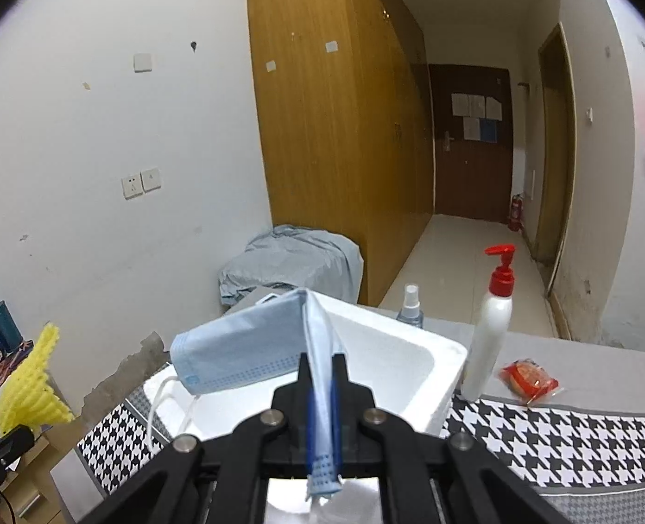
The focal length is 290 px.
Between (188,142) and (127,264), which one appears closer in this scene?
(127,264)

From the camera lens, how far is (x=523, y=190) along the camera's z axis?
2814 millimetres

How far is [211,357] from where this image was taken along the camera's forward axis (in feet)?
0.456

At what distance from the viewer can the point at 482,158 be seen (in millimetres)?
2998

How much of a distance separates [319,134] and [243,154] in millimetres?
410

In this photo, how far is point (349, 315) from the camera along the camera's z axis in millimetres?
236

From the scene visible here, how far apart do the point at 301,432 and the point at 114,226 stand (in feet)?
3.658

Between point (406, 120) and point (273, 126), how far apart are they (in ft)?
3.758

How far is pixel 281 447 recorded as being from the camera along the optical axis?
0.067 meters

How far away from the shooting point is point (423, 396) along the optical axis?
0.147m

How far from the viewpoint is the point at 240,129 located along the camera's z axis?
1342 mm

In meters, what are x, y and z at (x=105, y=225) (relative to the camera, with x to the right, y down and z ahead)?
(-0.795, -0.156, 0.816)

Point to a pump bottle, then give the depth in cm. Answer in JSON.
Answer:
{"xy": [490, 339], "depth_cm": 25.6}

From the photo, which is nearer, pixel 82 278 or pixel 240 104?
pixel 82 278

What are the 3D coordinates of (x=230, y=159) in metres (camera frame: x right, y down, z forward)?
(-0.460, -0.527, 1.327)

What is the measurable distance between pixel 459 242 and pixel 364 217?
176.9 centimetres

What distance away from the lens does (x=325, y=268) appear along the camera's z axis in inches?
49.73

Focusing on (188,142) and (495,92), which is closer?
(188,142)
